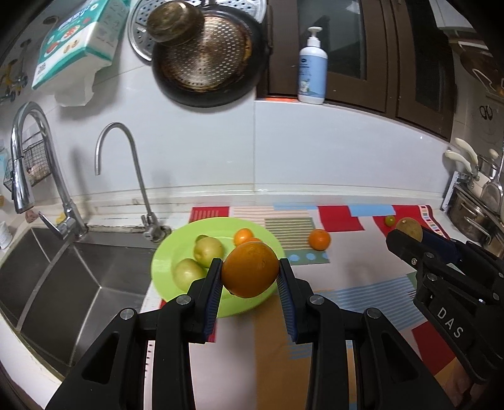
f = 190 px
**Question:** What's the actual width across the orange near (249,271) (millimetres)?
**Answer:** 34 mm

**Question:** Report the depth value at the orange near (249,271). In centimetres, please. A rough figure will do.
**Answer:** 10 cm

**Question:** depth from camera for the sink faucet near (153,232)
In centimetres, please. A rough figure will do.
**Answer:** 36 cm

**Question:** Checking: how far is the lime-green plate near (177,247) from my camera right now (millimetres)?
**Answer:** 331 mm

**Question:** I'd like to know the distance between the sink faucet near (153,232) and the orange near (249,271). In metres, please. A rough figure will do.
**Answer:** 0.33 m

